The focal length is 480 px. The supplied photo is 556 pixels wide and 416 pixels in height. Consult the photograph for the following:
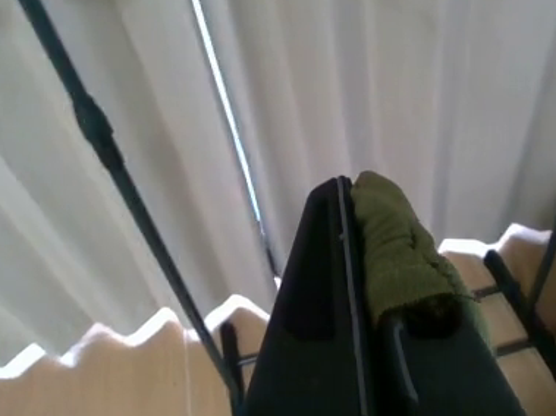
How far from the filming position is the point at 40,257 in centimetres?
107.3

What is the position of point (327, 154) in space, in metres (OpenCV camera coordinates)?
(0.099, -0.108, 0.955)

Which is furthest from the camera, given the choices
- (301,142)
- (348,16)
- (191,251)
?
(191,251)

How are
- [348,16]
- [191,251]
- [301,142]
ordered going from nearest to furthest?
[348,16] → [301,142] → [191,251]

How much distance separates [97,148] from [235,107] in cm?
29.9

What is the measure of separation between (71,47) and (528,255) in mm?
1166

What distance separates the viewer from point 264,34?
77.7cm

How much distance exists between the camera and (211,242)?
3.729 ft

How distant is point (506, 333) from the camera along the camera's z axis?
44.08 inches

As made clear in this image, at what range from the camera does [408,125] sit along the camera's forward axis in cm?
92.7

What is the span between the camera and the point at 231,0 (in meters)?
0.69

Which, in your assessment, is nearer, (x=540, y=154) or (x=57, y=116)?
(x=57, y=116)

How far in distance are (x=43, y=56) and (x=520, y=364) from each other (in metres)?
1.12

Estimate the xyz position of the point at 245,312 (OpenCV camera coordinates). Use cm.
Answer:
(-8.7, 28.1, 129.9)

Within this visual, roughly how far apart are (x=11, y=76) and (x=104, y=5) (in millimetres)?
183

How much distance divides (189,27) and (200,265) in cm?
60.7

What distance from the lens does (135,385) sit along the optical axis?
1.21 m

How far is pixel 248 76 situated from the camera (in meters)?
0.78

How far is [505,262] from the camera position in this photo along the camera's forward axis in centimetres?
124.0

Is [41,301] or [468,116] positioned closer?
[468,116]

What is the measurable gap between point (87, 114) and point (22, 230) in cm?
56.7

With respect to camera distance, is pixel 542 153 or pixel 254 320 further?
pixel 254 320

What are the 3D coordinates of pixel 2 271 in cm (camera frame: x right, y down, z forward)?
(-58.2, 13.5, 105.6)
